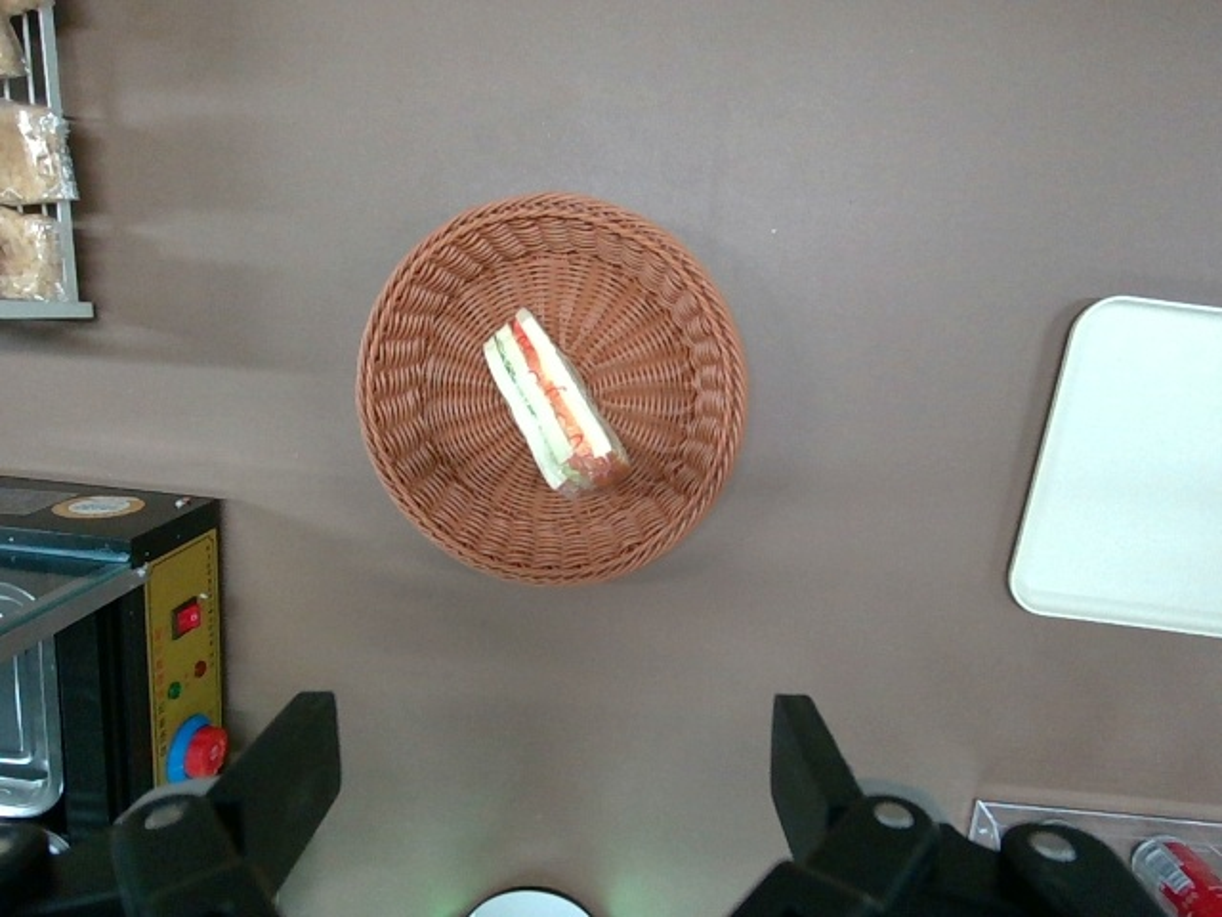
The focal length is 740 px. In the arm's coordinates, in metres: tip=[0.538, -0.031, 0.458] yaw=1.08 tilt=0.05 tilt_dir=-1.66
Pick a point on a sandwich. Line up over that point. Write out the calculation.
Sandwich: at (579, 453)
Going straight down, the gripper lands at: (620, 449)
Gap right in the picture ≈ -0.026 m
Gap up in the picture ≈ 0.000 m
Picture right, in the arm's axes = (cos(yaw), sin(yaw)) = (cos(1.08), sin(1.08)) = (0.471, 0.882)
Picture up, in the arm's axes = (-sin(yaw), cos(yaw)) = (-0.882, 0.471)
Move = gap right · picture right + gap up · picture up = -0.026 · (0.471, 0.882) + 0.000 · (-0.882, 0.471) = (-0.012, -0.023) m
Goal = tip + move = (0.538, -0.031) + (-0.012, -0.023) = (0.526, -0.054) m
Distance to move = √((-0.012)² + (-0.023)²) = 0.026 m
Lined up before the move (within 0.02 m)? 0.026 ≥ 0.02, so no
